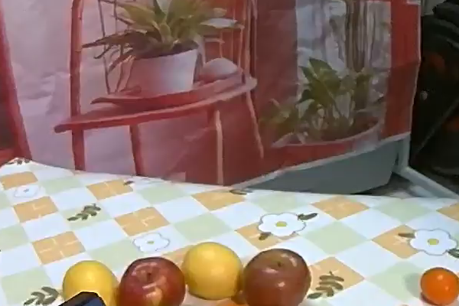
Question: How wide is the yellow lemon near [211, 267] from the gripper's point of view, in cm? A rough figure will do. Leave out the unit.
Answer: 6

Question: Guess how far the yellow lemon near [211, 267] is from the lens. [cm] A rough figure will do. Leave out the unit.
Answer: 54

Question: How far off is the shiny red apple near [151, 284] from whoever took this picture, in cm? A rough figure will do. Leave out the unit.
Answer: 49

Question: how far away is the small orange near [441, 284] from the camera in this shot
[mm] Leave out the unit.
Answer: 530

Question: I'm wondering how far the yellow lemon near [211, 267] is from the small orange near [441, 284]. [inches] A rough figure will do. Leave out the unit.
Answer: 9

